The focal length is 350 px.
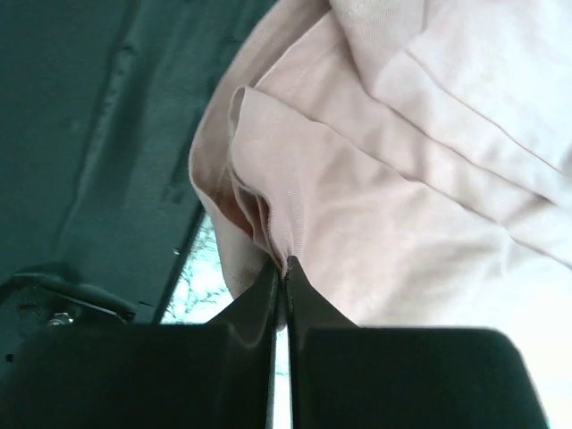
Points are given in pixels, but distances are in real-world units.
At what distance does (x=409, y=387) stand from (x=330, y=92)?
168 millimetres

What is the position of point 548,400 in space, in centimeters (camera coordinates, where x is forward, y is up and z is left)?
(25.0, -13.1, -18.8)

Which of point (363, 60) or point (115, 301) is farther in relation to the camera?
point (115, 301)

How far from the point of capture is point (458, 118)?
0.616 feet

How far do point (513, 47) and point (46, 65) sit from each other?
23.4cm

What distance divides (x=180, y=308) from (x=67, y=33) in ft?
0.500

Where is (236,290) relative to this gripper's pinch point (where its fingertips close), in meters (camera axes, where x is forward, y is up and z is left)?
(0.005, -0.012, 0.021)

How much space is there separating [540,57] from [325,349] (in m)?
0.222

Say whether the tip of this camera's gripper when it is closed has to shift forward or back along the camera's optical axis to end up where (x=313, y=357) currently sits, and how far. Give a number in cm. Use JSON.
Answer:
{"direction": "back", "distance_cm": 11.5}

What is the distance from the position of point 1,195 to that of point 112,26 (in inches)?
4.10

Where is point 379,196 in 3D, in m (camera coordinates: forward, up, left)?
(0.193, 0.012, -0.051)

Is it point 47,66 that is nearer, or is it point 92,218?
point 47,66

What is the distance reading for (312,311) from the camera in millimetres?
87

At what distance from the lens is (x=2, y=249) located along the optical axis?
188 millimetres

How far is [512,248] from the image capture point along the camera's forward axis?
0.700ft

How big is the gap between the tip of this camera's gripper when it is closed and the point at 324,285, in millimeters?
63

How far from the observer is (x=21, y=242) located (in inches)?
7.41

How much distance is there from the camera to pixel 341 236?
0.652 ft

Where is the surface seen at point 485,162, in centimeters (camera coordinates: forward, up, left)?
(19.7, 3.2, -11.3)

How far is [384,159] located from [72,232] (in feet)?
0.571

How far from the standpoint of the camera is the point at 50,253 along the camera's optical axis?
0.191 m

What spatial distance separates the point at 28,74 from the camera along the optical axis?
0.546 feet

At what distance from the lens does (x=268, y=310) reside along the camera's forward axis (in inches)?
3.46

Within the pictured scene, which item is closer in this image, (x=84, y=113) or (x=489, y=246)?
(x=84, y=113)

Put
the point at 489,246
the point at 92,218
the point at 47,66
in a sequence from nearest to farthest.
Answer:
the point at 47,66
the point at 92,218
the point at 489,246

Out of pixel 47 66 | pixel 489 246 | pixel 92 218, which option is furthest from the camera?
pixel 489 246

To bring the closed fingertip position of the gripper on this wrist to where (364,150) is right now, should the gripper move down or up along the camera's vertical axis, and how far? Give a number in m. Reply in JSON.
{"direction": "up", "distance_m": 0.055}
